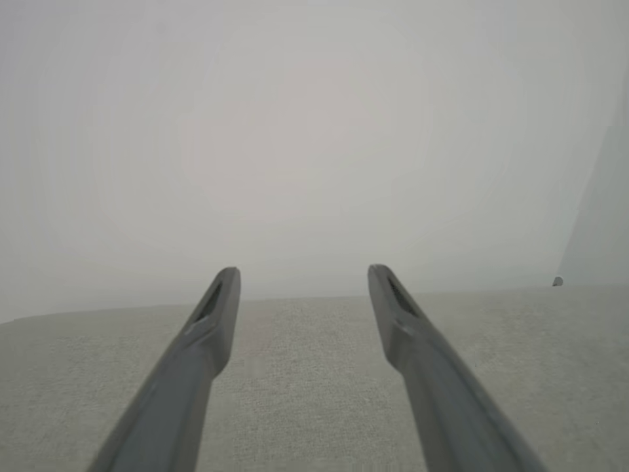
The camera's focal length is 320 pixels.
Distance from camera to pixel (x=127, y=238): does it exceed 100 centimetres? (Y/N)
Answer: N
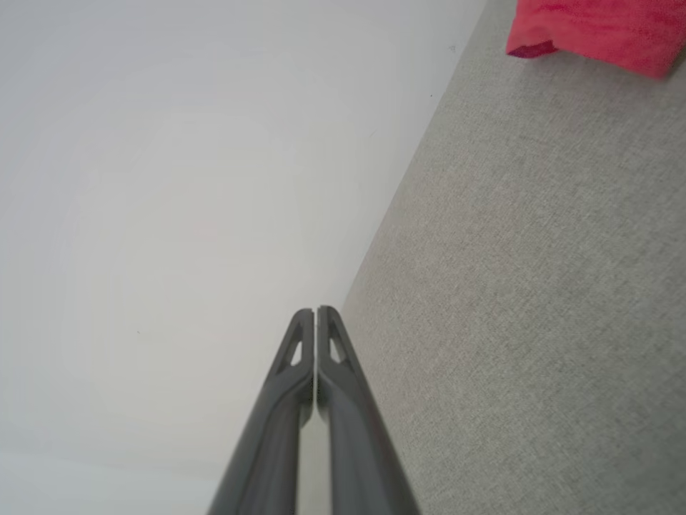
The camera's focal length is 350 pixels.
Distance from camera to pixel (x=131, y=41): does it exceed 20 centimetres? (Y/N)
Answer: Y
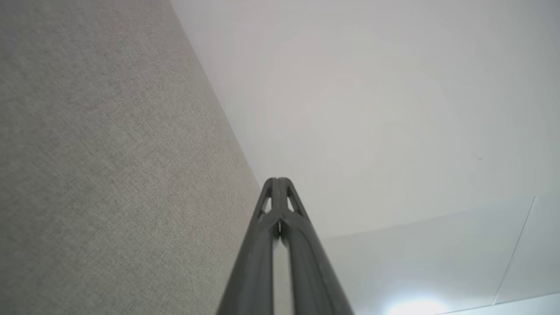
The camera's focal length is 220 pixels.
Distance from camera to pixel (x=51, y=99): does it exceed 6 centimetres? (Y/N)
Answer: Y
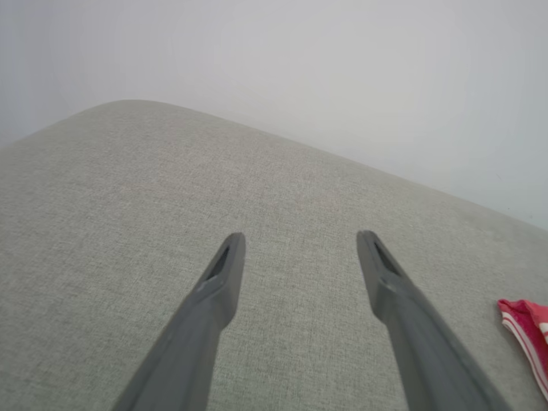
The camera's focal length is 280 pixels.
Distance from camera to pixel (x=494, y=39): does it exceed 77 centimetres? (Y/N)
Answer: N
